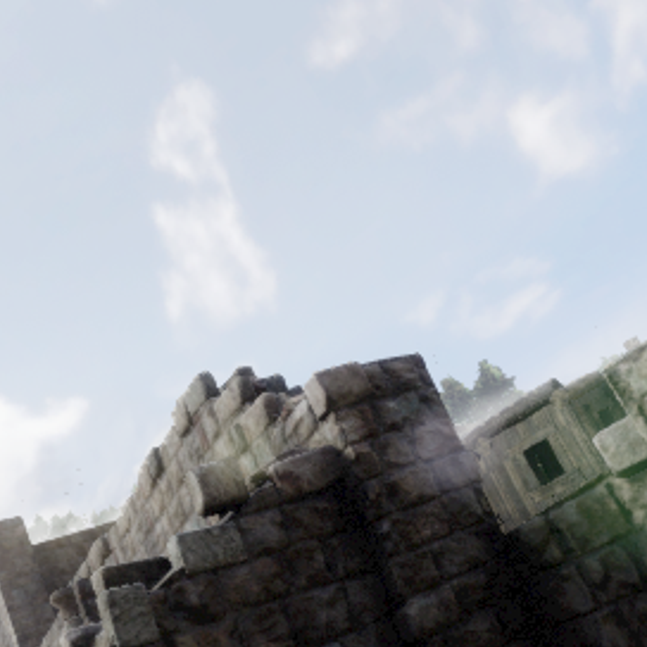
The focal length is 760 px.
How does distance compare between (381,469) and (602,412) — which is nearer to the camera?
(381,469)

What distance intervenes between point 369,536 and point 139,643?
2.22m

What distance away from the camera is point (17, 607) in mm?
22655

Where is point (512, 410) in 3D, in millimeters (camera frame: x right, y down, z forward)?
(4396, 2136, 17544)

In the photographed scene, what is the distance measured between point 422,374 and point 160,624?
3558mm

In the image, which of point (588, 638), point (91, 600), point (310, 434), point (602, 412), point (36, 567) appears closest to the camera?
point (588, 638)

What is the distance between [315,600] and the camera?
19.8ft

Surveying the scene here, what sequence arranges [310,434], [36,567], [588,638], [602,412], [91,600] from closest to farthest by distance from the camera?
1. [588,638]
2. [310,434]
3. [91,600]
4. [602,412]
5. [36,567]

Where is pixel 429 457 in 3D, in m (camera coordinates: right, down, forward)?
(1.00, 1.31, 7.05)

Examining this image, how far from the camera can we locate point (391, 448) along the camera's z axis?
6.91 meters

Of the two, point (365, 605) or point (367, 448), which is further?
point (367, 448)

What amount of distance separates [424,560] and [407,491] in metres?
0.65

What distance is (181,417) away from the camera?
9.98 metres

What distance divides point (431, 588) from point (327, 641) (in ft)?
3.35

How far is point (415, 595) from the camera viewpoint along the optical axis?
6132 millimetres

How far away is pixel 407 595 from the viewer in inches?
242

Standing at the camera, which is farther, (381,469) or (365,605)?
(381,469)

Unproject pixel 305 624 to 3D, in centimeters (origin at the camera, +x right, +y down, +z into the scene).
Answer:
(-15, 248, 589)

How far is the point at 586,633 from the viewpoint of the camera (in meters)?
6.20

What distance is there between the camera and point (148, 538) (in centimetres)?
1173

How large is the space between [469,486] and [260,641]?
2.54m

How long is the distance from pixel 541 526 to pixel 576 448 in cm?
1045

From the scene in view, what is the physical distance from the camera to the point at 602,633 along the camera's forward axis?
6.10 metres
